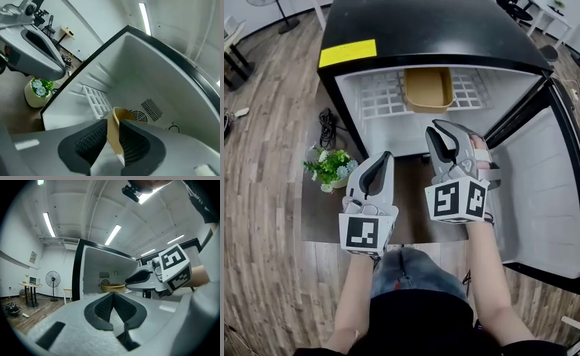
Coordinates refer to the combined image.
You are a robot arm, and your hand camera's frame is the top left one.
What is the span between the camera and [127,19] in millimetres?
2738

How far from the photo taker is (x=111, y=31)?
2.95 metres

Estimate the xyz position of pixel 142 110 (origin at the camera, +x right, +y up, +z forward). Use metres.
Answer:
(0.133, -0.095, 0.302)

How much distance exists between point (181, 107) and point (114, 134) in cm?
19.9

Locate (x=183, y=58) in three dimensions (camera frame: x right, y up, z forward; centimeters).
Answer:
(13.4, 5.1, 10.6)

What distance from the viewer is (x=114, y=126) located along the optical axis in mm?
163

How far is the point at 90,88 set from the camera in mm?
263

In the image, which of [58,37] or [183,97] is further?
[58,37]

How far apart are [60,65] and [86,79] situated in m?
0.12

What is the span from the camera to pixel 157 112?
0.28m

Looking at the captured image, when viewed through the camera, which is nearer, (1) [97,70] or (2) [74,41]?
(1) [97,70]

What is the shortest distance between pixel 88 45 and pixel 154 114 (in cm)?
362.8

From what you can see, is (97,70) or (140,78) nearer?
(97,70)

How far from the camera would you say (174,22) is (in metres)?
1.47

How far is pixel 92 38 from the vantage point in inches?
116.80

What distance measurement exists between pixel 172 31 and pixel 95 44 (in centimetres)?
306.8

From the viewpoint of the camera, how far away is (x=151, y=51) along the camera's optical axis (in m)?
0.14
